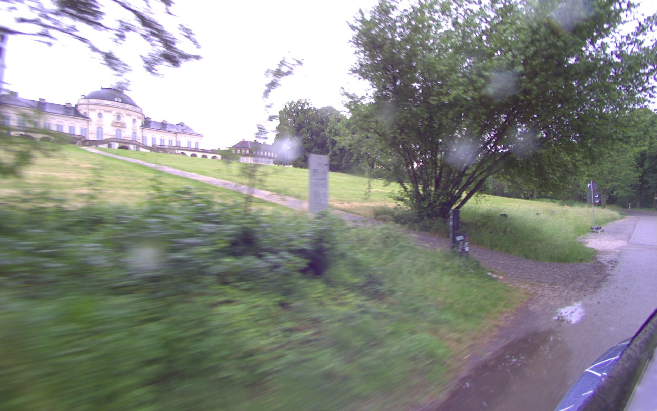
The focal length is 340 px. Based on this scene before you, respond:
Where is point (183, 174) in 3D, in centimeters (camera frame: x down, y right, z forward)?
(-143, -770, 1864)

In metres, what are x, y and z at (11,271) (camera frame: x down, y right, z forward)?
(0.64, -2.98, 3.24)

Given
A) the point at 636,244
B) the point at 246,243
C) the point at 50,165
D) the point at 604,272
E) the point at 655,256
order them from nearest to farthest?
the point at 246,243 < the point at 604,272 < the point at 655,256 < the point at 636,244 < the point at 50,165

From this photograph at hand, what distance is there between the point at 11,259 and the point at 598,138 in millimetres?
10614

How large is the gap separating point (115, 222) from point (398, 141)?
8.31 m

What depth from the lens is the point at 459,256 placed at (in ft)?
21.9

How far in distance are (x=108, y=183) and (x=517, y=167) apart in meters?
13.8

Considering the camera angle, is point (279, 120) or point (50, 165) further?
point (50, 165)

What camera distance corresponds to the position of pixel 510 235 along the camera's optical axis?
10.6 metres

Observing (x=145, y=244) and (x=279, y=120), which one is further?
(x=279, y=120)

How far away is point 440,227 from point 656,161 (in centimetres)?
7764

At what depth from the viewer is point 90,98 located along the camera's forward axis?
452cm

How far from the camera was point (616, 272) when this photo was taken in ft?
24.1

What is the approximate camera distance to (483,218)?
1195 centimetres

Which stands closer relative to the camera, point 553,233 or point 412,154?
point 412,154

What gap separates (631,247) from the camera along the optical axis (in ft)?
38.7

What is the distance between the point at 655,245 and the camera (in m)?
12.1

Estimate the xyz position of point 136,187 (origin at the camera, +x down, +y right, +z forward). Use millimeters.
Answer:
(-487, -6611, 11979)

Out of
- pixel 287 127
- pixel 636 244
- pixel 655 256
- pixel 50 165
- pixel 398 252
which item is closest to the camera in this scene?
pixel 287 127

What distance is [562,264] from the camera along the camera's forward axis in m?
7.81

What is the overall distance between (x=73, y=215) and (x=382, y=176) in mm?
9792

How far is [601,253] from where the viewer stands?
10301mm

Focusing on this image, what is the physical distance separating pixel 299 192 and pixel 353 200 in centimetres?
939
